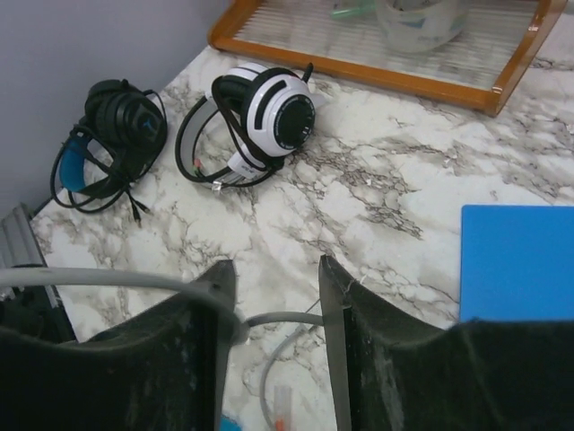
From where the picture was taken, the ear cushion at column 264, row 76 is about 0.404m away.
For alignment with the ear cushion at column 264, row 76, the direction of travel is left.
For the fingers to line up with the white-and-black headphones at column 273, row 103, the hand should shift 0.010m left.
The white-and-black headphones at column 273, row 103 lies ahead of the gripper tips, along the gripper axis, by 0.270m.
